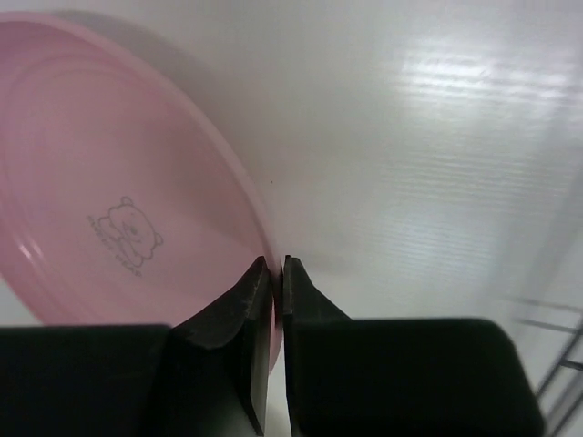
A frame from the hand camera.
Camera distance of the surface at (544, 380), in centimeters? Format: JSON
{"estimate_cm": 20.6}

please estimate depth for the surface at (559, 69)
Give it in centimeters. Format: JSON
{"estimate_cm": 14.0}

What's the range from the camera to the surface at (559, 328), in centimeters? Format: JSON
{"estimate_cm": 18.9}

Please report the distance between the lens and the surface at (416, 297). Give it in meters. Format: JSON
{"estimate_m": 0.196}

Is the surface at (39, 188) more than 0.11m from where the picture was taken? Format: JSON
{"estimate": true}

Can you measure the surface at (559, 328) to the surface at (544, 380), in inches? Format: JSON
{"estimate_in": 1.5}

